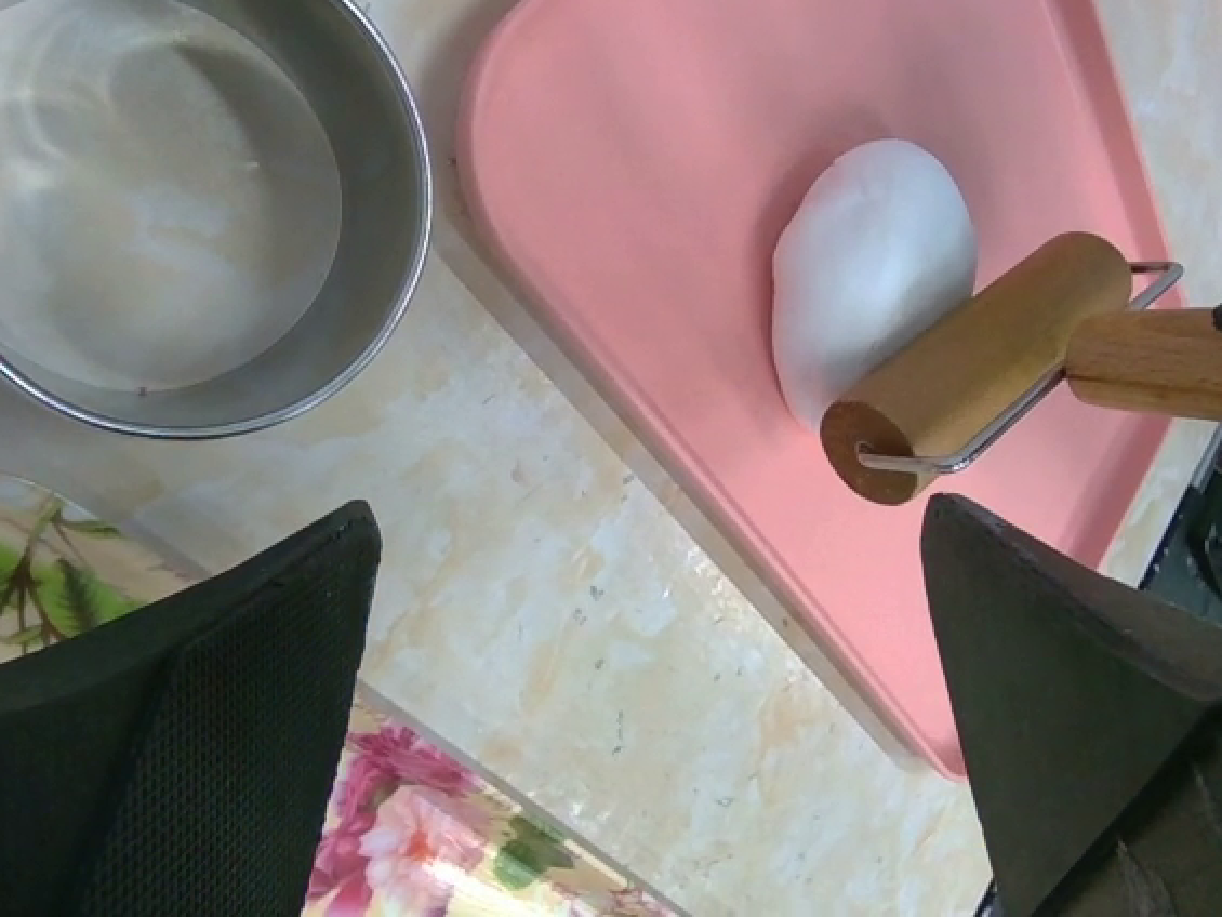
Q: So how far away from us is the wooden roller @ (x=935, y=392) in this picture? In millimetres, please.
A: Approx. 217 millimetres.
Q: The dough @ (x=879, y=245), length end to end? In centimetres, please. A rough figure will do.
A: Approx. 6 centimetres.
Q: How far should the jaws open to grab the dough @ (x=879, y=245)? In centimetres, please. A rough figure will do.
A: Approx. 4 centimetres.
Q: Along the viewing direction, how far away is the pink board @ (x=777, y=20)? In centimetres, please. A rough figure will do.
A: Approx. 24 centimetres.
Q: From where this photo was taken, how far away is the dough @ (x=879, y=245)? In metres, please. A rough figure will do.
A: Approx. 0.23 metres.
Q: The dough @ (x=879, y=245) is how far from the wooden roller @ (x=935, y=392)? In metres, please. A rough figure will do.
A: Approx. 0.04 metres.
